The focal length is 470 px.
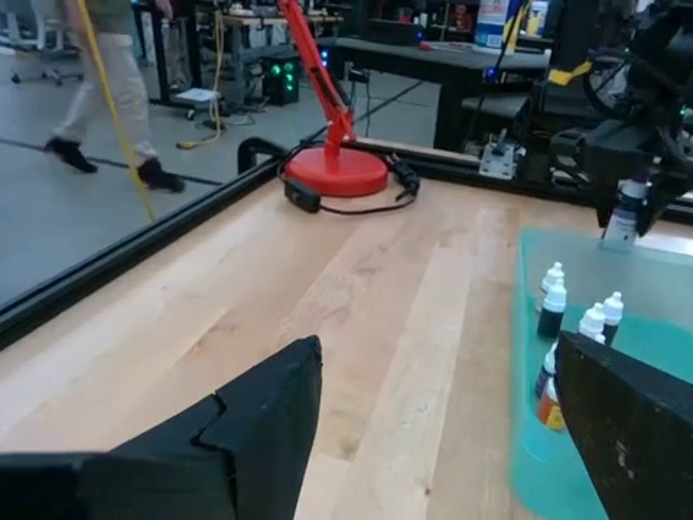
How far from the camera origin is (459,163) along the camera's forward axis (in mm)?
742

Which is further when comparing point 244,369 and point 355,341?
point 355,341

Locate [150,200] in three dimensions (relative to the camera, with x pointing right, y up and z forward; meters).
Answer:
(-1.084, 0.334, 2.716)

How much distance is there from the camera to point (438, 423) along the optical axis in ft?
0.946

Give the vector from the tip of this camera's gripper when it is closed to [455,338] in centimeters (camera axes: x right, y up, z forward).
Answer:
(6.7, -4.3, 26.1)

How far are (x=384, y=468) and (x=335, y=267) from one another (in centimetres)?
23.2

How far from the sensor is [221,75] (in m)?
4.709

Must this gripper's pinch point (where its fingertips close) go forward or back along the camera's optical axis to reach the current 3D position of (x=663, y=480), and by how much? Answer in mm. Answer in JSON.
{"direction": "back", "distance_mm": 43}

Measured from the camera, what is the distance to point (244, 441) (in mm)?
65

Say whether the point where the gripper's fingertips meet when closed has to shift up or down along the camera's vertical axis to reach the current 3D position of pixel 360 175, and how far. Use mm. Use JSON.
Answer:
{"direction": "up", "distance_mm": 134}

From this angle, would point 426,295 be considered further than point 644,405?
Yes

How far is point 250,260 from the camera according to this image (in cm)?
46.6

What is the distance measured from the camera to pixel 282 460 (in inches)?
3.15

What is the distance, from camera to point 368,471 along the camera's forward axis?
0.255 meters

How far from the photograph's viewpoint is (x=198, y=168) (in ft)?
10.570

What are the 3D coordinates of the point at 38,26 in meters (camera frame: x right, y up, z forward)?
(-3.221, 2.450, 5.215)

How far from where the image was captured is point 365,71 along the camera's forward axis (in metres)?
1.294

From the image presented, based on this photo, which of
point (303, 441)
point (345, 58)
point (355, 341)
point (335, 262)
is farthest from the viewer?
point (345, 58)

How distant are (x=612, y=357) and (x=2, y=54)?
7015 mm

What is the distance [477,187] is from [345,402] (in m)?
0.486

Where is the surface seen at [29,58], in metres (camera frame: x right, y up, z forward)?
(-3.443, 2.199, 5.426)

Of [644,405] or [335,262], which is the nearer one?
[644,405]

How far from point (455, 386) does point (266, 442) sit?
270mm

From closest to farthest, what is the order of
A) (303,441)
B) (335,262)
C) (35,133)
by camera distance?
(303,441) → (335,262) → (35,133)

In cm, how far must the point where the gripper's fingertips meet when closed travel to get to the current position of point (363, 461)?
18.0

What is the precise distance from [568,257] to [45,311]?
42.6cm

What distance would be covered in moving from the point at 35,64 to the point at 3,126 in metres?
2.150
